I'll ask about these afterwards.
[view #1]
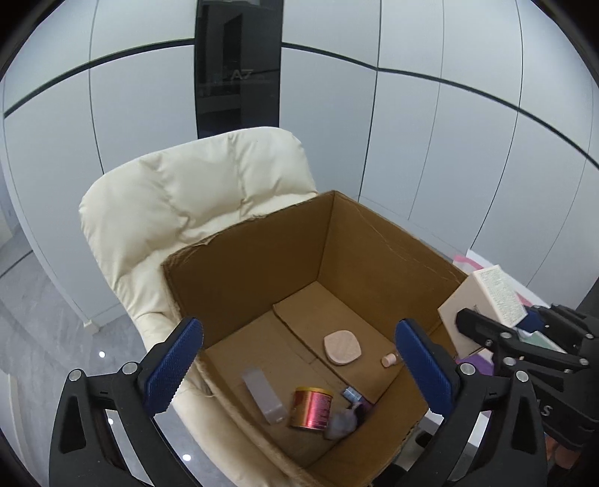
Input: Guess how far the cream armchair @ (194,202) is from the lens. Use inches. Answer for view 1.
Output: Roughly 15.7 inches from the viewpoint.
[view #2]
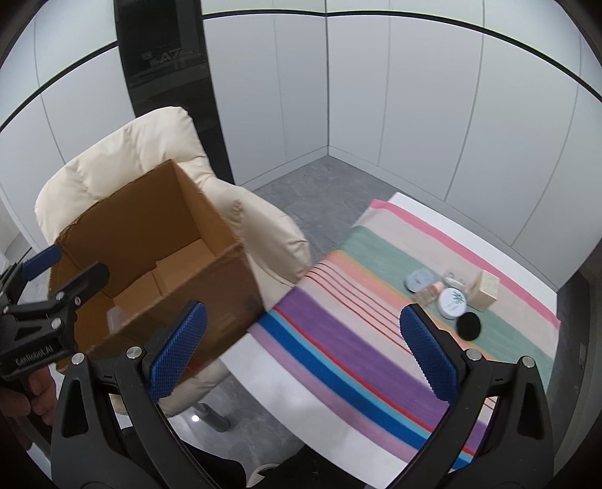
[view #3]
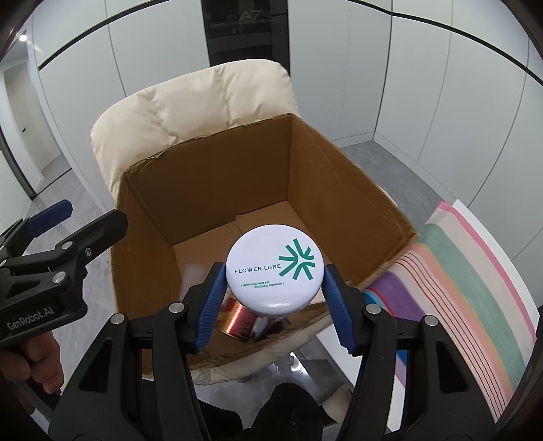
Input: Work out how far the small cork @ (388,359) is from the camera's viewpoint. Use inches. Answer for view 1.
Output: It's about 13.5 inches away.
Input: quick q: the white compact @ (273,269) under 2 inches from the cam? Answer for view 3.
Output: No.
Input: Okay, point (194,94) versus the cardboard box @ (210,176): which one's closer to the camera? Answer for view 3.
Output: The cardboard box @ (210,176) is in front.
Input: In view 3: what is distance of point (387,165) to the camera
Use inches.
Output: Its depth is about 48.2 inches.
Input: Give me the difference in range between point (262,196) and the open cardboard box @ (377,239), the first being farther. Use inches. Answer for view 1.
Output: Roughly 6.0 inches.
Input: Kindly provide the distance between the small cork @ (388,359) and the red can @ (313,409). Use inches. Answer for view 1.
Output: Around 6.4 inches.
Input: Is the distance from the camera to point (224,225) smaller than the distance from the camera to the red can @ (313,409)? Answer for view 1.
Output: No.
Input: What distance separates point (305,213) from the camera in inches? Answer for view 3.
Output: Close to 16.6 inches.
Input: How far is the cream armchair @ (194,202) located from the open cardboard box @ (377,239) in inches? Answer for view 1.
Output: Roughly 13.2 inches in a straight line.
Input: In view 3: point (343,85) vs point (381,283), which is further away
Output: My answer is point (343,85).
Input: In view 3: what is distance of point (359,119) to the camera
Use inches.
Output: Roughly 48.7 inches from the viewpoint.
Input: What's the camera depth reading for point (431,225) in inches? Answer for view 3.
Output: I'd say 15.0 inches.
